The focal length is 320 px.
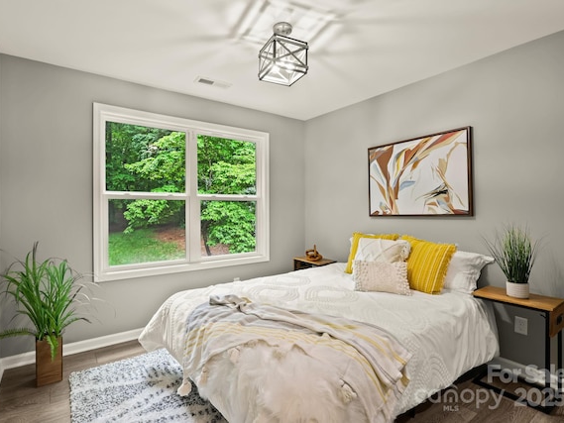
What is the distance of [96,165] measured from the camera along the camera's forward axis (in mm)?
2989

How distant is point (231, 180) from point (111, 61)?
1772mm

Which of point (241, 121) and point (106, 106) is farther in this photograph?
point (241, 121)

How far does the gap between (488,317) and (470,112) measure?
173 centimetres

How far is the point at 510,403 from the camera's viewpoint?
2211 mm

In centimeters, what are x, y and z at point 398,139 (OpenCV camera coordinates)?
(124, -77, 344)

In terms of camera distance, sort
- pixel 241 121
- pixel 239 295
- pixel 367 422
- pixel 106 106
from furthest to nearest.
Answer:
1. pixel 241 121
2. pixel 106 106
3. pixel 239 295
4. pixel 367 422

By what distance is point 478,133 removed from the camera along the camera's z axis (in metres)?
2.82

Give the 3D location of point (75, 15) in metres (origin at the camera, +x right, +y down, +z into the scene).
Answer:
(-1.39, -1.32, 2.12)

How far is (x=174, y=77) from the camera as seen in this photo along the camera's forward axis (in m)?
3.11

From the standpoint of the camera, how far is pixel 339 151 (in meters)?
4.09

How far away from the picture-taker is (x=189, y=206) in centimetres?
361

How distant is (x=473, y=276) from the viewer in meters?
2.66

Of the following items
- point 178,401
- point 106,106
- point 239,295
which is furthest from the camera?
point 106,106

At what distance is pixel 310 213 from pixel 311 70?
203cm

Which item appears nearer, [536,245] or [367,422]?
[367,422]

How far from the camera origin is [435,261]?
8.80ft

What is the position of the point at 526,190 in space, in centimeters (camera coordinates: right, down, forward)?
(191, -16, 257)

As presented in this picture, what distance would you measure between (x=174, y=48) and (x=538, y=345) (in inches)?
144

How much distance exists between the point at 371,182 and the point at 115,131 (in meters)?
2.77

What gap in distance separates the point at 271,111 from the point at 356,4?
7.25 ft

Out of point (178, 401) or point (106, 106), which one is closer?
point (178, 401)

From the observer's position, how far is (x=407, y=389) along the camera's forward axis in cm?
169
